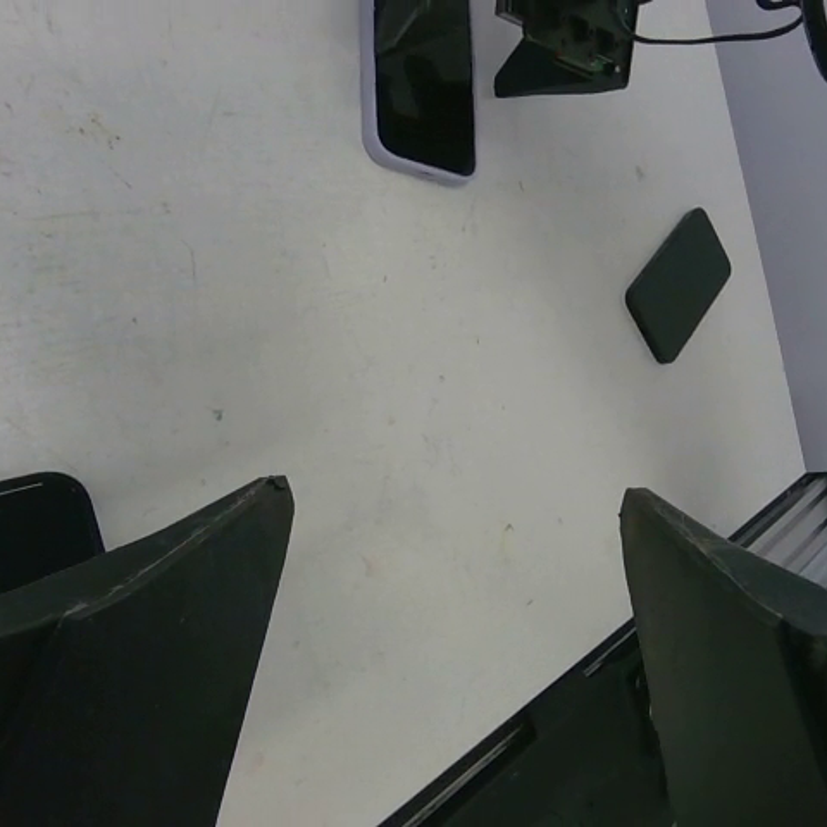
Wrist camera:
Figure out the distance from the fingertips to the phone seen at column 416, row 42. Reply in plain English.

Estimated at 13.2 inches.

